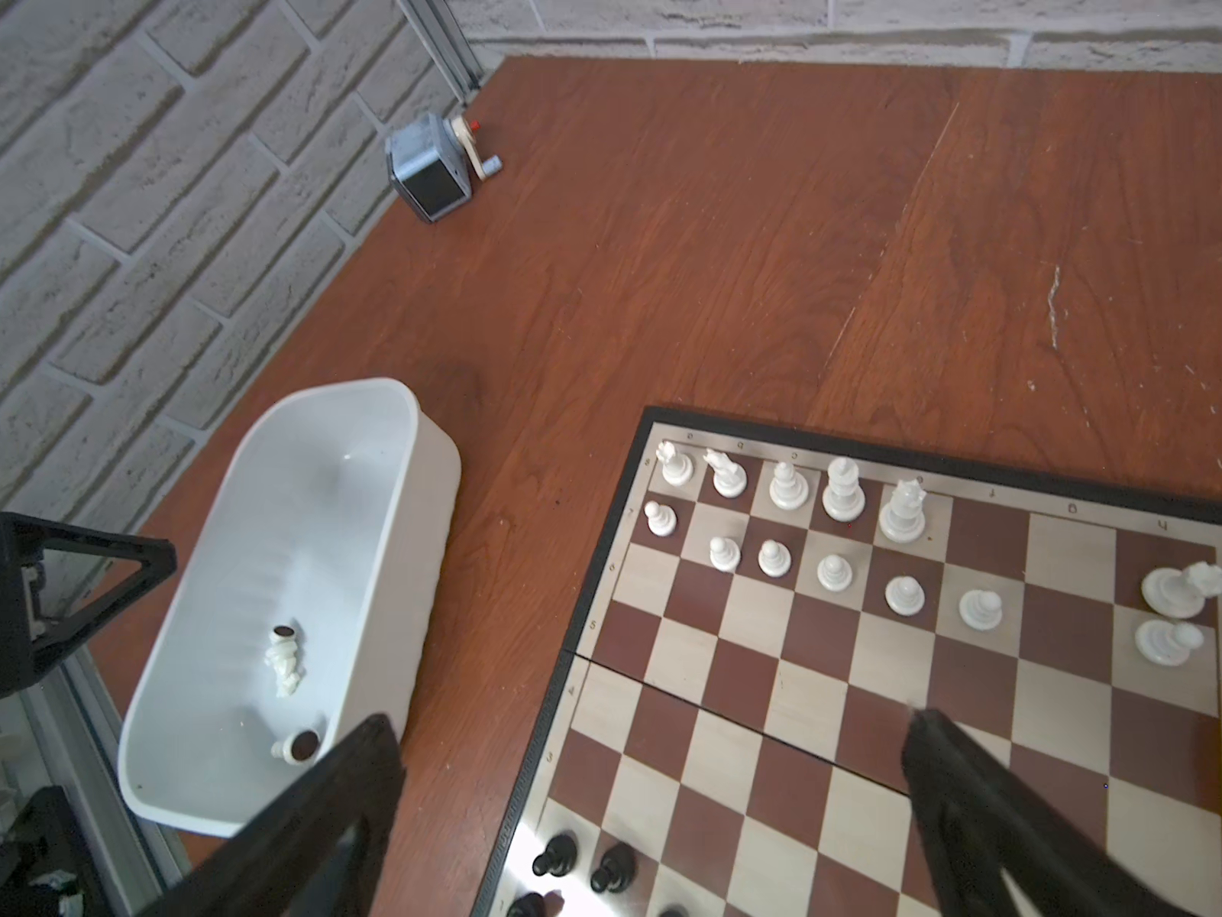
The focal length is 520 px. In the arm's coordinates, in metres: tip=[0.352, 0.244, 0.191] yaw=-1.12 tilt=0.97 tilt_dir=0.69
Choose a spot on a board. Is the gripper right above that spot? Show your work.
Board: pixel (781, 689)
Spot straight below the gripper: (766, 728)
Offset right in the image ≈ 0.010 m
Offset up in the image ≈ 0.015 m
Image right, in the arm's axes = (cos(yaw), sin(yaw)) = (cos(-1.12), sin(-1.12)) = (0.436, -0.900)
Image up, in the arm's axes = (-sin(yaw), cos(yaw)) = (0.900, 0.436)
Move = offset right × image right + offset up × image up = 0.010 × (0.436, -0.900) + 0.015 × (0.900, 0.436) = (0.018, -0.002) m
Goal = tip + move = (0.352, 0.244) + (0.018, -0.002) = (0.370, 0.242) m
Length of the move = √(0.018² + (-0.002)²) = 0.018 m
Lined up (within 0.02 m)? 0.018 < 0.02, so yes
